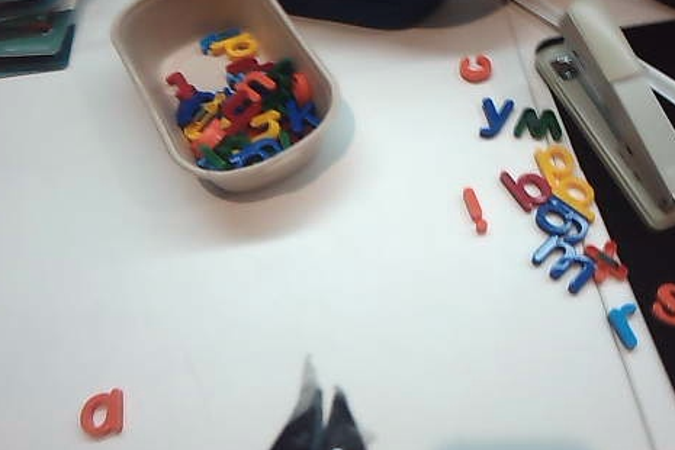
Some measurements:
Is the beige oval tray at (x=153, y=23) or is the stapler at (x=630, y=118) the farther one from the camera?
The beige oval tray sits farther back.
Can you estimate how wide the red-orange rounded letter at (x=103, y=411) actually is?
Somewhere near 2.4 centimetres.
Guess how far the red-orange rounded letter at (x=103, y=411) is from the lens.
It's 36.5 centimetres away.
